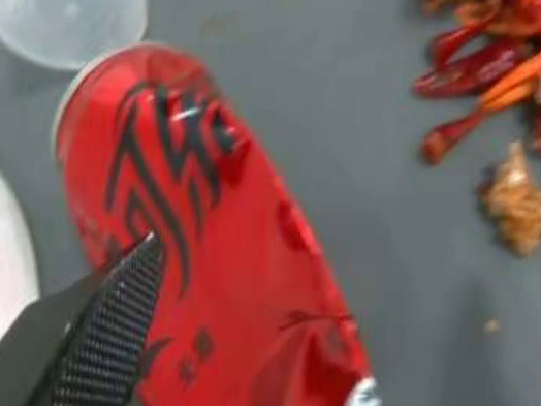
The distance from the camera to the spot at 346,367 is 11 centimetres.
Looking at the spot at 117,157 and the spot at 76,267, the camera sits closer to the spot at 117,157.
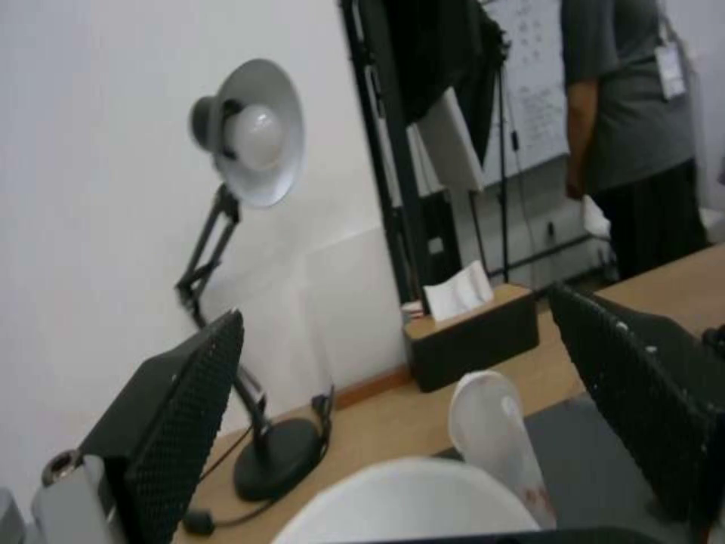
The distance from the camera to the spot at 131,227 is 69 centimetres.
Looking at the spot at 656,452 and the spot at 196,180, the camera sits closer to the spot at 656,452.
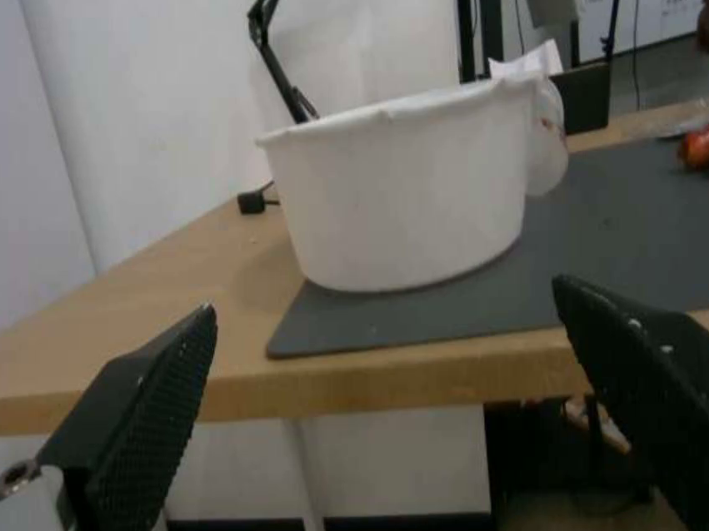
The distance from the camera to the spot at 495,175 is 27 centimetres.
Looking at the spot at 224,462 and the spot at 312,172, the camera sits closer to the spot at 312,172.
